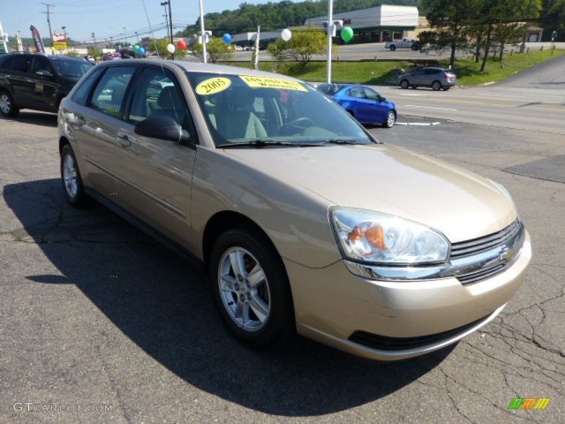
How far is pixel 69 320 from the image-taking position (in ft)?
10.0

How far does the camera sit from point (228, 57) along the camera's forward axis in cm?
6162

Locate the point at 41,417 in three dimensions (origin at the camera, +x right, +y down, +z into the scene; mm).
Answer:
(-1159, 989, 2221)

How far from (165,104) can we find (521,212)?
4.68 metres

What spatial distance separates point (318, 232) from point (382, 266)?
35 centimetres

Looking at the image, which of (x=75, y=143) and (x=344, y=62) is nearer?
(x=75, y=143)

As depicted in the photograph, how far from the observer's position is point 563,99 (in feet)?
86.1

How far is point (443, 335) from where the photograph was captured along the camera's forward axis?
2387mm

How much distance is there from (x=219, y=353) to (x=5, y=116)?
14214 mm

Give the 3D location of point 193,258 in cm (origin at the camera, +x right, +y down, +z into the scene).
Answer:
(-62, 32, 324)

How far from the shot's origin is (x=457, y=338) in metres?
2.43

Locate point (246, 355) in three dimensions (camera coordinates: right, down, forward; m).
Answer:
(-0.22, 0.87, 2.78)

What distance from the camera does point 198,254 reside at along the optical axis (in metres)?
3.18

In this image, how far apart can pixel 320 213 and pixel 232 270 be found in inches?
33.7

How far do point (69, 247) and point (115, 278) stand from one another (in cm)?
88

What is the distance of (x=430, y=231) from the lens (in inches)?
89.5

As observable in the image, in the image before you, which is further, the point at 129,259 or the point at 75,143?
the point at 75,143

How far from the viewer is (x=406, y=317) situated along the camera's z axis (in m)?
2.16

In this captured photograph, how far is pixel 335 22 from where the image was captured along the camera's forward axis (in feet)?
71.4

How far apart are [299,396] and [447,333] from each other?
85cm

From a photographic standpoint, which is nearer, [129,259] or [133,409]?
[133,409]

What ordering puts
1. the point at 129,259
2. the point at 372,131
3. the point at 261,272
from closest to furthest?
the point at 261,272 < the point at 129,259 < the point at 372,131

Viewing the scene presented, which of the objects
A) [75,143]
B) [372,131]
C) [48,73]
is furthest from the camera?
[372,131]
